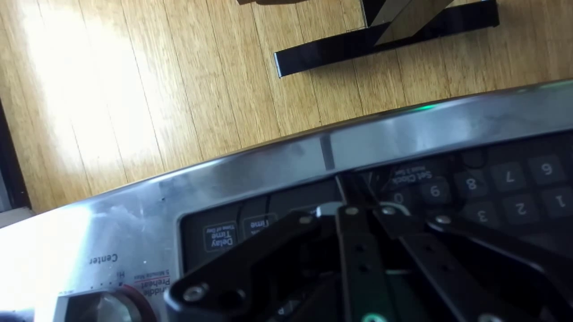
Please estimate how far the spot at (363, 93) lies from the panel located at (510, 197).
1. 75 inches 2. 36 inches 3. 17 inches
2
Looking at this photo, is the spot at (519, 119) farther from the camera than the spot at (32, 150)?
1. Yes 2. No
2
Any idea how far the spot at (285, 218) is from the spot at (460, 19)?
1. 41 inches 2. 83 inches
1
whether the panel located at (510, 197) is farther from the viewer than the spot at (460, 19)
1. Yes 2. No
2
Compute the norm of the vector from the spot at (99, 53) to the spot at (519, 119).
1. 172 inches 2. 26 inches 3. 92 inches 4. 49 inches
4
